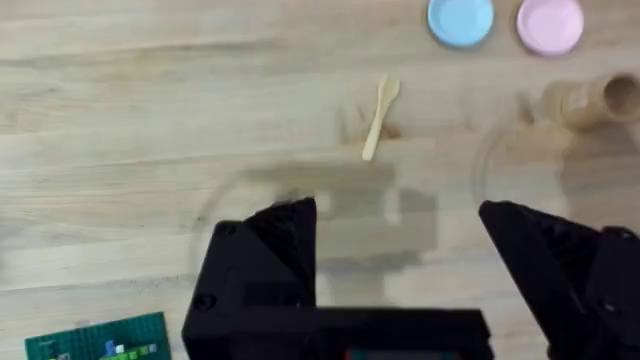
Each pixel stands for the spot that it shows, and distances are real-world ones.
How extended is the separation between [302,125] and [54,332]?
0.38 m

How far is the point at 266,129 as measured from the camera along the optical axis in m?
0.44

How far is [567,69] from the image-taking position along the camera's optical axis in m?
0.45

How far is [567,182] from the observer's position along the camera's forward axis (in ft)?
1.45

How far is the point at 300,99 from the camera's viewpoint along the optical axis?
1.441 ft

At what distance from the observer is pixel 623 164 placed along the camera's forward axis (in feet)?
1.45

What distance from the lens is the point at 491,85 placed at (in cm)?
44.4

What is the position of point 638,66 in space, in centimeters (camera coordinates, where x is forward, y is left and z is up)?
(44.8, -39.5, 14.4)

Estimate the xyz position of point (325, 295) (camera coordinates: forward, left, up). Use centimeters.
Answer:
(43.1, -1.0, -13.2)

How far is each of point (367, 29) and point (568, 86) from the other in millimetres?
256

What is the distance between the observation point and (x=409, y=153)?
43.9 centimetres

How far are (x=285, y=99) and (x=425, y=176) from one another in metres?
0.19

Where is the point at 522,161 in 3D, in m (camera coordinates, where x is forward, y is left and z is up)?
(0.441, -0.249, 0.027)

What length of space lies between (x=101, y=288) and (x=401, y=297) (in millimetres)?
353

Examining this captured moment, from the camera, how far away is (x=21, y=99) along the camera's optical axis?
434mm

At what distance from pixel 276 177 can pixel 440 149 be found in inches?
7.89

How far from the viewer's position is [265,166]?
0.43 meters

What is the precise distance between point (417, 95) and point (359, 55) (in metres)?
0.09
